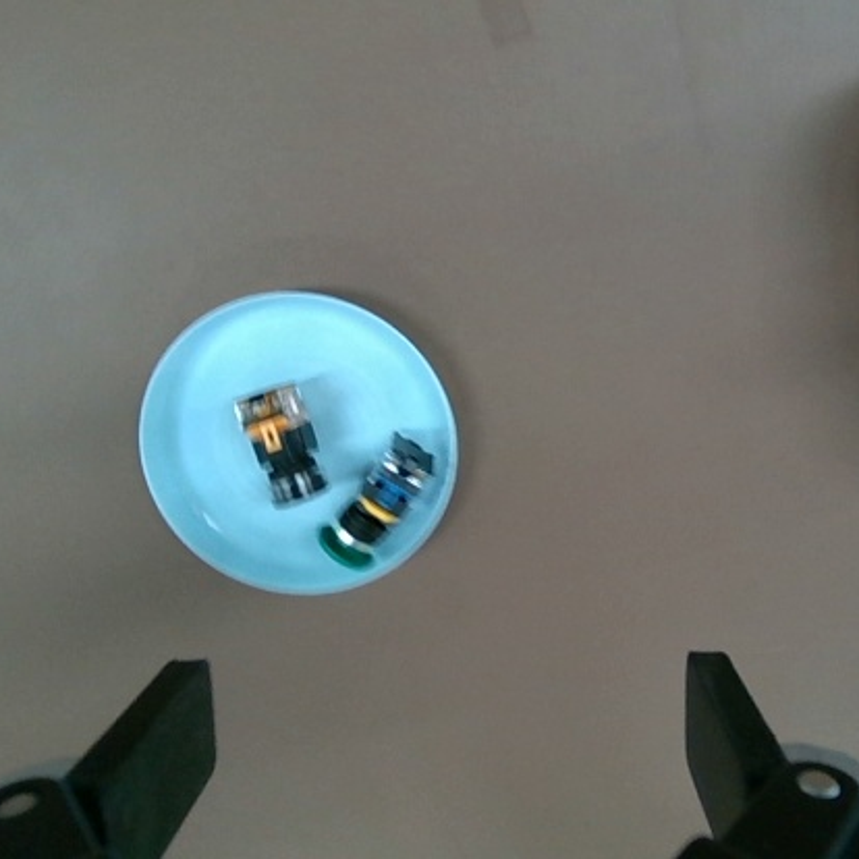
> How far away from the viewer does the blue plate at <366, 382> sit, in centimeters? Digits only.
48.1
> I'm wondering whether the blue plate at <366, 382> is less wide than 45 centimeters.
Yes
